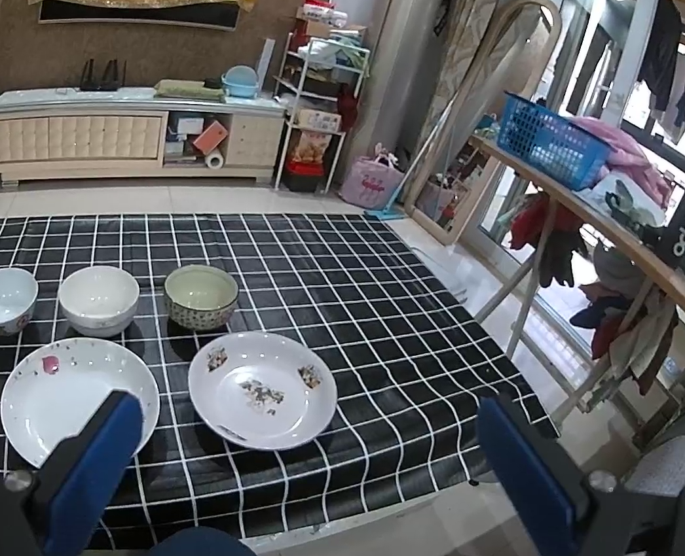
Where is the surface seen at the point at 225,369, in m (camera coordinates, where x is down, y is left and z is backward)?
(0.115, 0.144, -0.475)

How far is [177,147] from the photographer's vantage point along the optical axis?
5.776ft

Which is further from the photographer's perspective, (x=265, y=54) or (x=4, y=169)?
(x=265, y=54)

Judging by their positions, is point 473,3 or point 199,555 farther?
point 473,3

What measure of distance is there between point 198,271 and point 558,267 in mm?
894

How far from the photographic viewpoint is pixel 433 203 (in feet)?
7.803

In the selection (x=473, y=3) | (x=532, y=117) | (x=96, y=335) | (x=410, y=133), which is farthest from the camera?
(x=410, y=133)

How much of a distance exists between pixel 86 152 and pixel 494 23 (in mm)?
2233

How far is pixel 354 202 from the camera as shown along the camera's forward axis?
2172mm

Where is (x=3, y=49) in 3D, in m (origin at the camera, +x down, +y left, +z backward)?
(-1.153, 1.641, -1.187)

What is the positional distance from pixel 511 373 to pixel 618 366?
0.359 metres

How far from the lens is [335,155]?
6.905ft

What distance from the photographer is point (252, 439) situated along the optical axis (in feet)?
1.331

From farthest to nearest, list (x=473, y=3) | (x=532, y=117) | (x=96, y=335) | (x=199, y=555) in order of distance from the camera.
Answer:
(x=473, y=3)
(x=532, y=117)
(x=96, y=335)
(x=199, y=555)

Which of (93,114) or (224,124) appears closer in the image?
(93,114)

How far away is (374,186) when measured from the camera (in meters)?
2.118

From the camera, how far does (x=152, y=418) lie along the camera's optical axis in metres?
0.363

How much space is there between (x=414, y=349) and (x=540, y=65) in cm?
176.3

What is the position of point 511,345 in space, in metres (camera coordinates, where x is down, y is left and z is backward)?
(0.229, -0.588, -1.286)

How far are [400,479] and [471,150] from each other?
2544 mm

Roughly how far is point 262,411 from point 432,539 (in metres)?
0.649

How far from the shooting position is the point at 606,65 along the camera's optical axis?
4.785 feet

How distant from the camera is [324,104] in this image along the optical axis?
1.906m
